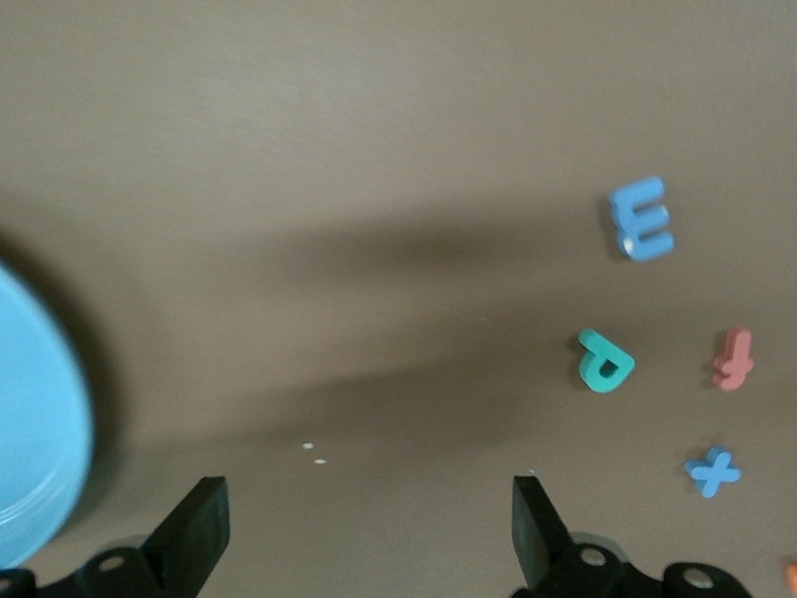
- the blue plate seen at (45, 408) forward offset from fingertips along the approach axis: 6.3 centimeters
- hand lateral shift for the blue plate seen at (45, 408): Left 15.9 centimeters
